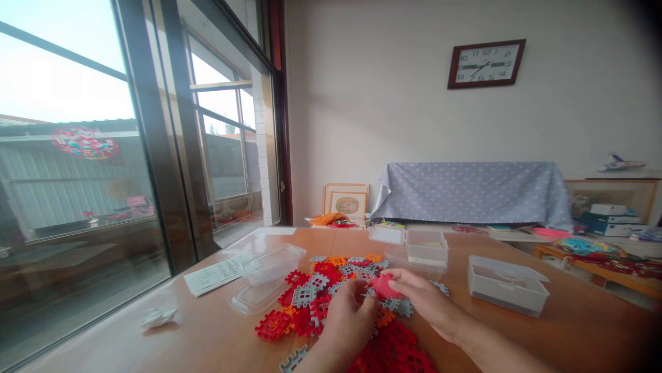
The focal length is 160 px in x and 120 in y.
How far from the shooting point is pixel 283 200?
5.367 feet

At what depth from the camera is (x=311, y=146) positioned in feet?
5.390

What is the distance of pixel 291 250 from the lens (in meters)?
0.547

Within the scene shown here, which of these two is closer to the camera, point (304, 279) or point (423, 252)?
point (304, 279)

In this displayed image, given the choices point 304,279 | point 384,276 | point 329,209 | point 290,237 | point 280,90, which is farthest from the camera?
point 329,209

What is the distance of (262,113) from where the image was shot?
58.24 inches

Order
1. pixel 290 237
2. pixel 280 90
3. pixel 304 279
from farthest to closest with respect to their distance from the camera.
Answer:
pixel 280 90, pixel 290 237, pixel 304 279

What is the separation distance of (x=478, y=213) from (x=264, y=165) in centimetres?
211.0

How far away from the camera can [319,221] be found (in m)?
1.636

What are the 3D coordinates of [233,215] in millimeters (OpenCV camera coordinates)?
(-1223, 389, 2040)

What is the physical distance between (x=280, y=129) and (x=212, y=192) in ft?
6.784

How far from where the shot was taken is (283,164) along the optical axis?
1.558 meters

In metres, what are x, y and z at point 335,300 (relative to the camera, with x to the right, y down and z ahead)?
(0.006, 0.258, 0.295)

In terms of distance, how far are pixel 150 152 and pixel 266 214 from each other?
1.281 metres

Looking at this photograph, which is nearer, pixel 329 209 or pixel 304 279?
pixel 304 279

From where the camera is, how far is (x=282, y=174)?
157.7 cm

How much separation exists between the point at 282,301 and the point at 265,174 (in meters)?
1.527

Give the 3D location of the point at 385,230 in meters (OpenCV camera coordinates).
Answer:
(0.187, 0.180, 0.579)

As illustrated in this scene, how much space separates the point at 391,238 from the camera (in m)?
0.520

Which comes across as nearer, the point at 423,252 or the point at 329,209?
the point at 423,252

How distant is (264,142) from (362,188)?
1140 mm

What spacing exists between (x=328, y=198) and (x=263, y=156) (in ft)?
2.894

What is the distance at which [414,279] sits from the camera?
1.032ft
